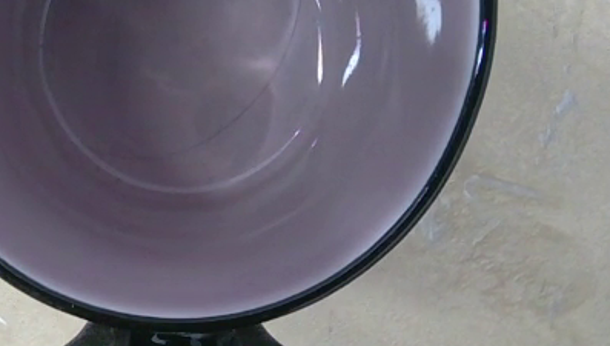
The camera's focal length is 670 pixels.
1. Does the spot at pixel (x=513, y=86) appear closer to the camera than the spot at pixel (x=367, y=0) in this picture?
No
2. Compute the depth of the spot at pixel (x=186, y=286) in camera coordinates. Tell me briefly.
Estimated at 4.2 inches.
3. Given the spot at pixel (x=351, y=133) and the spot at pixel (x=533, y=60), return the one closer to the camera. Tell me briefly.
The spot at pixel (x=351, y=133) sits closer.
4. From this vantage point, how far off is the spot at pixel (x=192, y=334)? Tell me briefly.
4.0 inches, roughly.
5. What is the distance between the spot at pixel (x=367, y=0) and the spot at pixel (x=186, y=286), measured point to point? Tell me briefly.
That's roughly 2.6 inches.
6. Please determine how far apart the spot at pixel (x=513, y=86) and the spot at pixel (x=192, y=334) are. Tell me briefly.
About 6.3 inches.
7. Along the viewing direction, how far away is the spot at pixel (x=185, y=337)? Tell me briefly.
The depth is 4.0 inches.
